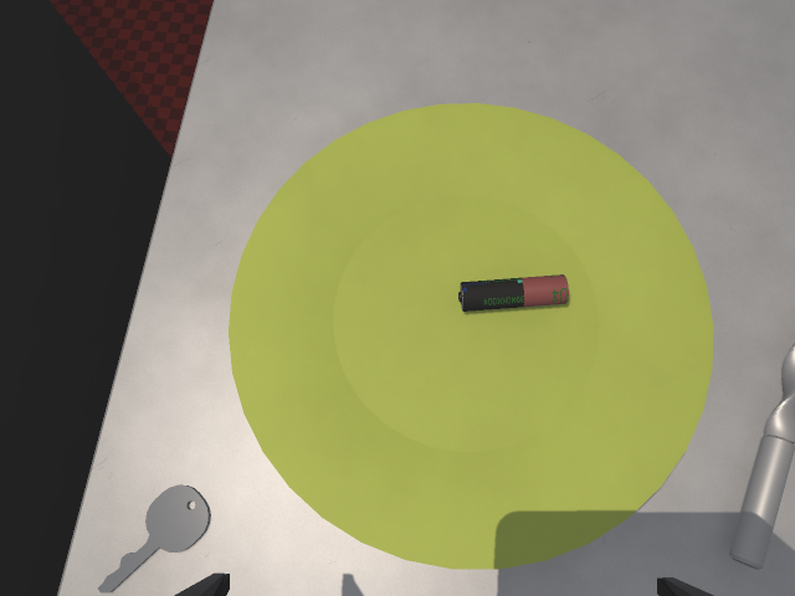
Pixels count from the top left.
**Along the tool's up/down axis, how far is the plate at x=452, y=386 from the gripper's pointing line in cm? Just the number. Count up as positive.**
+2.3

**Along the tool's up/down axis, how far is the point at x=231, y=343 from the gripper's pointing line in cm? Just the number. Count up as positive.**
+4.4

**Along the tool's up/down axis, how far is the point at x=394, y=354 from the gripper's pointing line in cm? Just the number. Use signs: + is up.**
+3.8

**Along the tool's up/down axis, how far is the battery at x=513, y=292 from the gripper's pointing line in cm? Just the number. Count up as positive.**
+6.8

